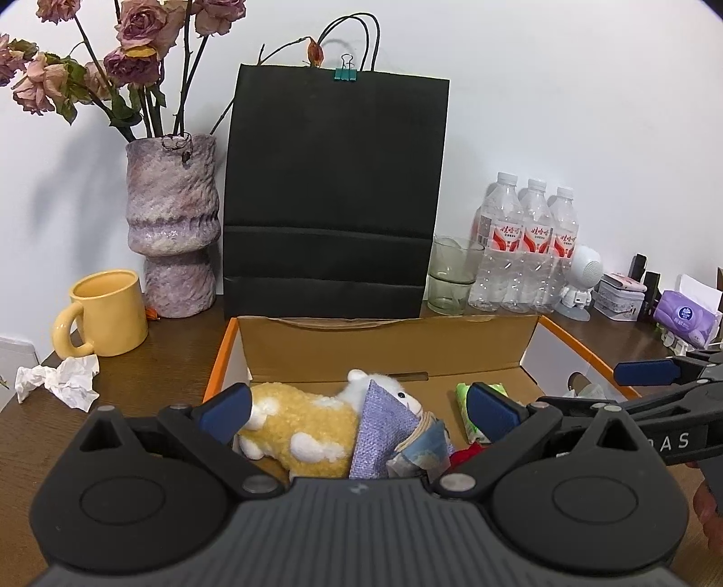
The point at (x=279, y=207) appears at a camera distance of 37 cm.
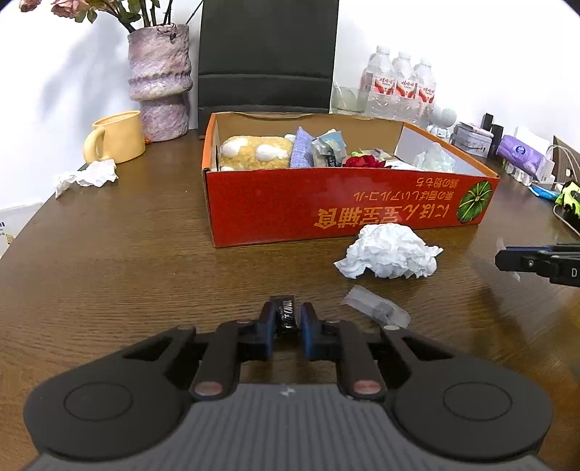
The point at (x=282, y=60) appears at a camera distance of 42 cm.
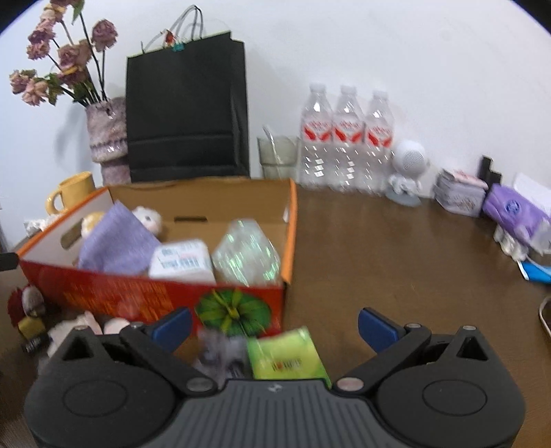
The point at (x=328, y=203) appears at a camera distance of 47 cm.
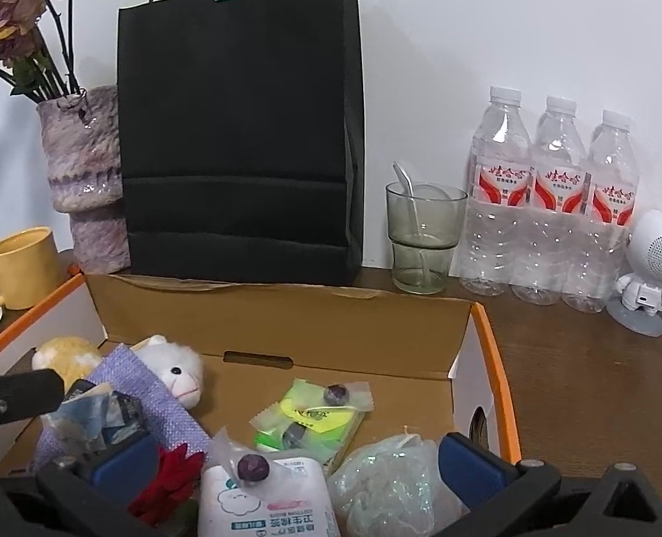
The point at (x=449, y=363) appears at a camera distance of 31 cm.
